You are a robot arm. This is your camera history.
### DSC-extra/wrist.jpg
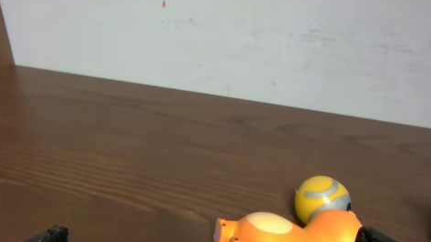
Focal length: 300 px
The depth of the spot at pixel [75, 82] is 60.8cm.
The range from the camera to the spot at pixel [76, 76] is 63.8cm.
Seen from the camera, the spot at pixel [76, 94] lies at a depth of 56.2cm.
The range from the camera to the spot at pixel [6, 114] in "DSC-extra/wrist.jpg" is 46.8cm.
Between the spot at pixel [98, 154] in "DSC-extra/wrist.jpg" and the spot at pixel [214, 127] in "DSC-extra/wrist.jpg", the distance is 19.2cm.
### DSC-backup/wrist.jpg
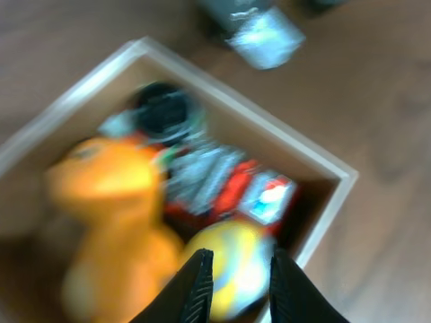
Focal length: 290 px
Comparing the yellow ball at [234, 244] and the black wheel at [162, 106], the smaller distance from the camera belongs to the yellow ball.
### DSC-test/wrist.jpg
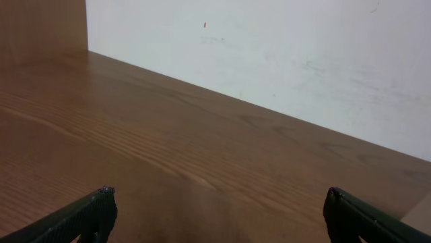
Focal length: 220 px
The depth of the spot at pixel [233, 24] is 52.7cm.
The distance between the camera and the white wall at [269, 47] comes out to 53.3cm.
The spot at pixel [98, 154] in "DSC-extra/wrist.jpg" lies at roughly 40.5cm from the camera.
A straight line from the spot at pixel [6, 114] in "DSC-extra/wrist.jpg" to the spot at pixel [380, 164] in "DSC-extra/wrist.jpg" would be 60.0cm long.
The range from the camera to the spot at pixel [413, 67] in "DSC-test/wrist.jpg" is 48.4cm.
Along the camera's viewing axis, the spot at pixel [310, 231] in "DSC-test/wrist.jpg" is 30.3cm out.
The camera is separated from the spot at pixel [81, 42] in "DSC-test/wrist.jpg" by 61.9cm.
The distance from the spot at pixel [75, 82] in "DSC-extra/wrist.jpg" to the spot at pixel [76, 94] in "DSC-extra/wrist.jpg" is 5.9cm.
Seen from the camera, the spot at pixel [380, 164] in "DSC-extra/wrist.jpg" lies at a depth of 46.0cm.
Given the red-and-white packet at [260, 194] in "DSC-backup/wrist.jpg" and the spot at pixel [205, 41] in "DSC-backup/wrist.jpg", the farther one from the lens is the spot at pixel [205, 41] in "DSC-backup/wrist.jpg".
